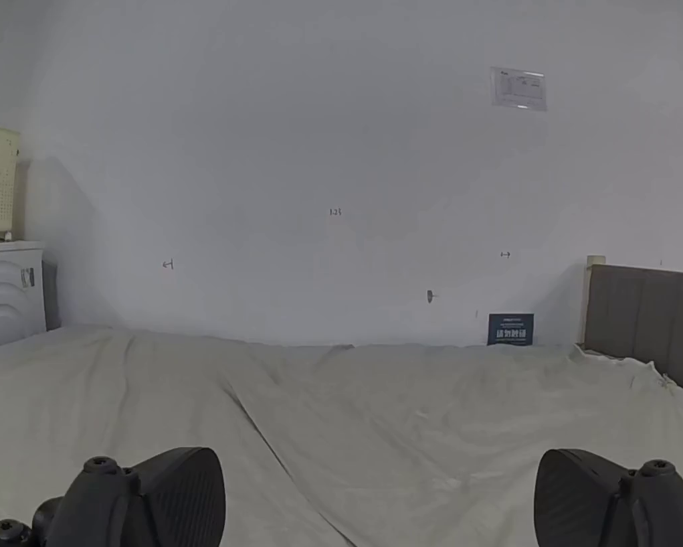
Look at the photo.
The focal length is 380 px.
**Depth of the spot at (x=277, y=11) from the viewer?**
128.3 centimeters

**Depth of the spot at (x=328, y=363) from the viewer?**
103.6 centimeters

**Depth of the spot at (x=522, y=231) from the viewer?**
125.8 centimeters

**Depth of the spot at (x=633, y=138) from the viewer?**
118.5 centimeters

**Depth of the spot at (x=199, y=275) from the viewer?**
136.7 centimeters

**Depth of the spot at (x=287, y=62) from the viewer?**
129.4 centimeters

